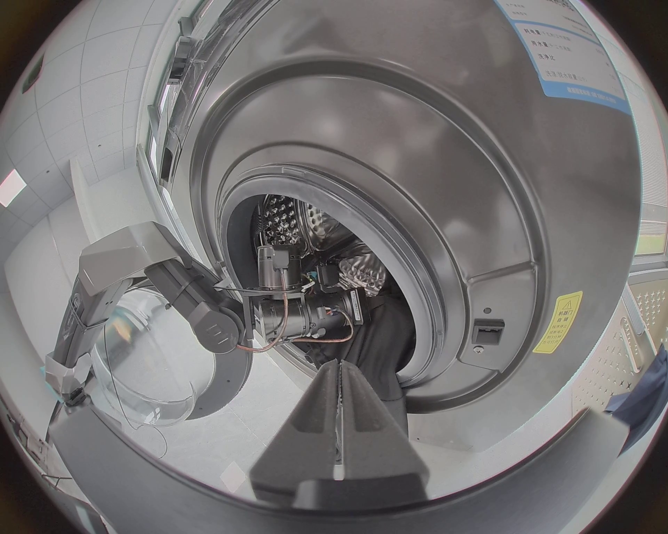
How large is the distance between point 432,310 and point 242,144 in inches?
8.58

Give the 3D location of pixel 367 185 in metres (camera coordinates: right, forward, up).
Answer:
(0.021, 0.108, 0.051)

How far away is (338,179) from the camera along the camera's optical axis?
0.116 m

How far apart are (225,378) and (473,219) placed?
50.5cm

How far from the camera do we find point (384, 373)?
0.657 feet

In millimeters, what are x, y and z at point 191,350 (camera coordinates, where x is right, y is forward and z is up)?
(-277, 273, -164)

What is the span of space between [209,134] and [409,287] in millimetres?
247

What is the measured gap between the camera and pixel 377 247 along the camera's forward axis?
12.5cm

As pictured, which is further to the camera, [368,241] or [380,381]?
[380,381]

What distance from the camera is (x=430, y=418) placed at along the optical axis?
0.215 meters

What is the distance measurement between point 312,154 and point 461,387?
264mm

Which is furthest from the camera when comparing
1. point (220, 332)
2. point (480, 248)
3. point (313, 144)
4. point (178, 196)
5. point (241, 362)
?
point (241, 362)

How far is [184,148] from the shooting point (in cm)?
17.9

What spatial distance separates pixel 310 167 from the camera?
12.1 cm

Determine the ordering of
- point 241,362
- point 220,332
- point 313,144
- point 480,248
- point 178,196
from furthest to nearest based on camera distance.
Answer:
point 241,362 > point 178,196 > point 220,332 > point 313,144 > point 480,248

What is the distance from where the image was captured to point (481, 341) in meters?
0.115

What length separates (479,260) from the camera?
0.091 metres

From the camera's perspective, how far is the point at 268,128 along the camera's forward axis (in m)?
0.115

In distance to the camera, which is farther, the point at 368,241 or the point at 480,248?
the point at 368,241

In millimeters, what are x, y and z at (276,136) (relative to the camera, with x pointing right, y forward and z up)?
(-45, 117, 100)
